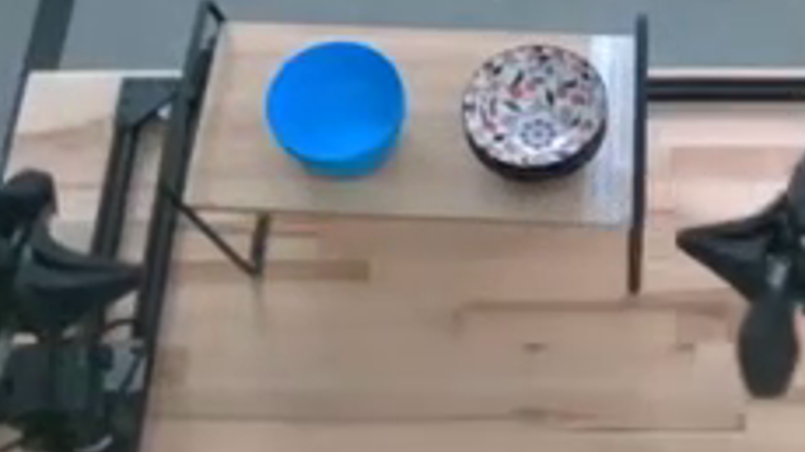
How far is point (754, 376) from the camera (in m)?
0.701
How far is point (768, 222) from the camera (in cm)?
74.3
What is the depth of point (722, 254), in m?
0.747
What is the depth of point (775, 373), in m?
0.693
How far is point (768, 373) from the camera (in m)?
0.691
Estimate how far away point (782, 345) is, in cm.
68.1
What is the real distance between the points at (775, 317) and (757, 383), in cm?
4.9
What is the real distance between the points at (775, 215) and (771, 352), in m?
0.107
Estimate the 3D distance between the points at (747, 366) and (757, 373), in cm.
0.8
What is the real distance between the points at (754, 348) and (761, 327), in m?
0.014
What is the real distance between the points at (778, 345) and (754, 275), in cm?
5.9
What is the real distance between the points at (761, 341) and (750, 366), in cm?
2.6
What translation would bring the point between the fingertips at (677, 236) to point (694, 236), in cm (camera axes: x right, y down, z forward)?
1.1, 0.0, -1.3
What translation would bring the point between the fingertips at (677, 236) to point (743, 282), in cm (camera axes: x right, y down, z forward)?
4.3, 3.1, -2.2
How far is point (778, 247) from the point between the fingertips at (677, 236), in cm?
7.0
